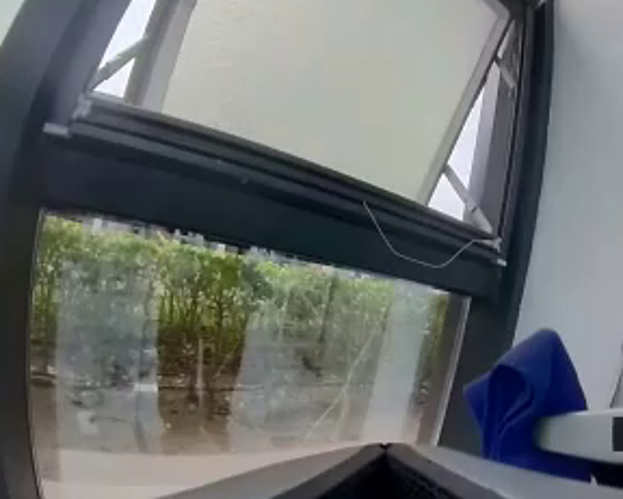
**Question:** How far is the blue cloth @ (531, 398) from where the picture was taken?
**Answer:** 15.1 cm

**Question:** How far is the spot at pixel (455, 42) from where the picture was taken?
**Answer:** 78.8 cm

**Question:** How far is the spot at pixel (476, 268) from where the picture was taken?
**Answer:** 63.8 cm

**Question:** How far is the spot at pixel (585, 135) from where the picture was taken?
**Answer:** 57.1 cm

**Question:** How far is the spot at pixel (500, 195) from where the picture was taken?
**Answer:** 67.4 cm

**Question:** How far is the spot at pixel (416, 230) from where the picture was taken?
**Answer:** 55.2 cm

